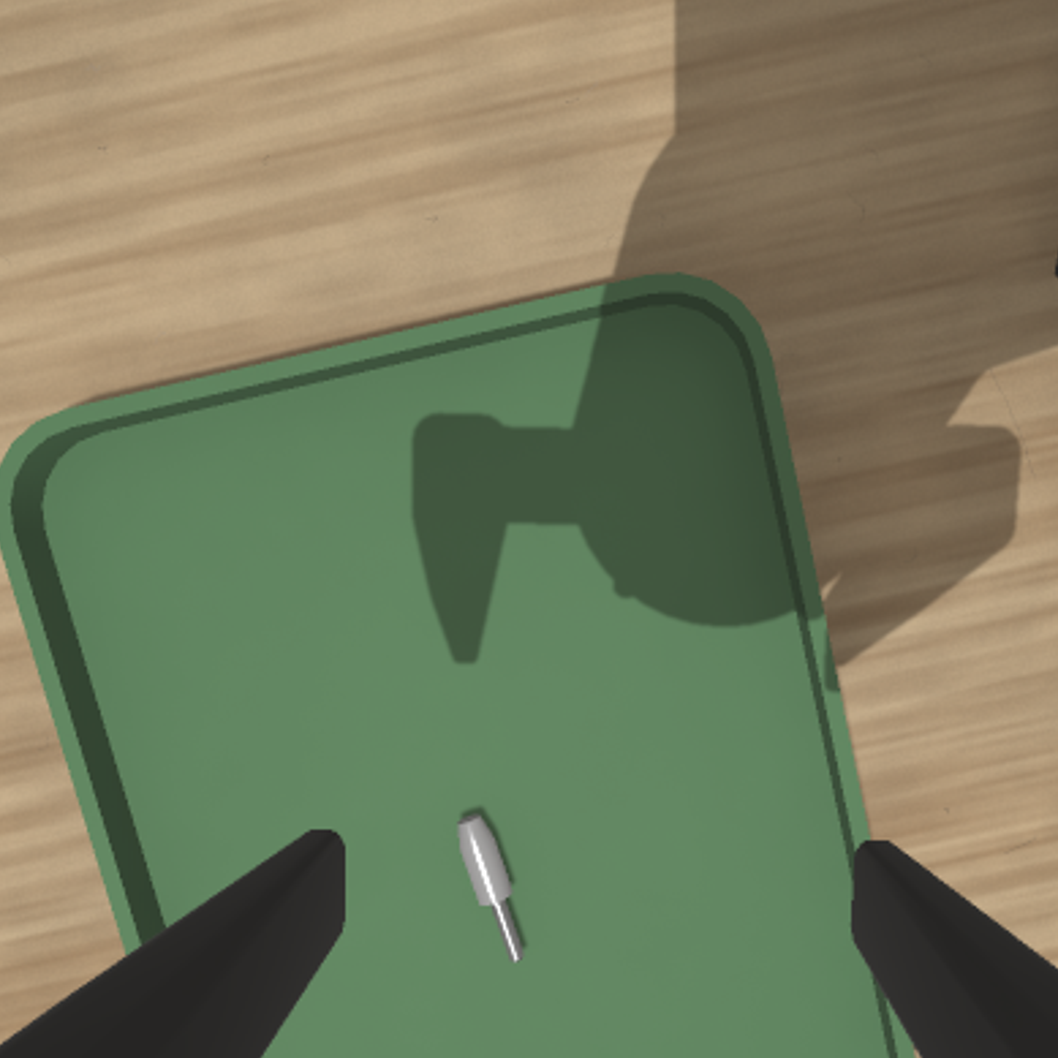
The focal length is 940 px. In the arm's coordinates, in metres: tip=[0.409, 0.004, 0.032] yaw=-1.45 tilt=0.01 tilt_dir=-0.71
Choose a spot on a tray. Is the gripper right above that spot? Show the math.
Tray: at (550, 684)
Going straight down, the gripper lands at: (601, 735)
Gap right in the image ~ -0.012 m
Gap up in the image ~ 0.014 m
Image right, in the arm's axes = (cos(yaw), sin(yaw)) = (cos(-1.45), sin(-1.45)) = (0.121, -0.993)
Image up, in the arm's axes = (-sin(yaw), cos(yaw)) = (0.993, 0.121)
Move = gap right * image right + gap up * image up = -0.012 * (0.121, -0.993) + 0.014 * (0.993, 0.121) = (0.012, 0.014) m
Goal = tip + move = (0.409, 0.004) + (0.012, 0.014) = (0.421, 0.018) m
Distance to move = sqrt(0.012**2 + 0.014**2) = 0.018 m
Lined up (within 0.02 m)? 0.018 < 0.02, so yes
